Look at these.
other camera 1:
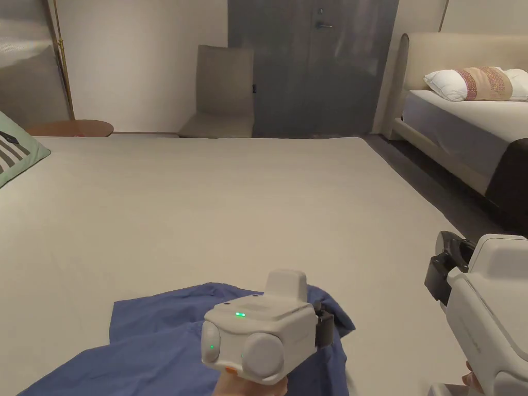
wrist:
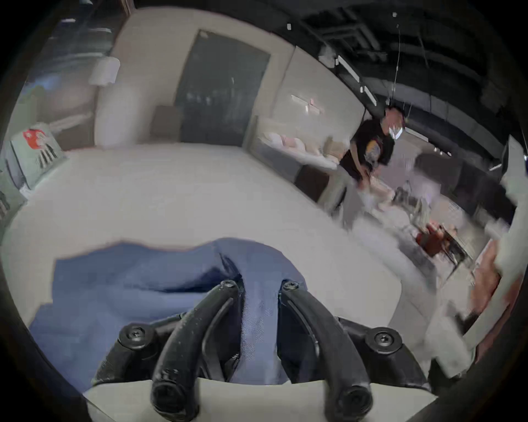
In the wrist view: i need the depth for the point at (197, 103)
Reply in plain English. The point at (197, 103) sits about 2.03 meters away.
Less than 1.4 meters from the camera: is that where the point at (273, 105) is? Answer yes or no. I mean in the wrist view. No
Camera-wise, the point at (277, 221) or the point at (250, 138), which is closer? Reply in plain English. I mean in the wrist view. The point at (277, 221), by the look of it.
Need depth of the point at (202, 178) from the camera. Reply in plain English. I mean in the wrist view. 0.62 meters or so.
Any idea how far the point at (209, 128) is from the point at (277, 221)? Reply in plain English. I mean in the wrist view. approx 2.61 meters
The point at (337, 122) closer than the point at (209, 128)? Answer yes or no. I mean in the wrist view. No
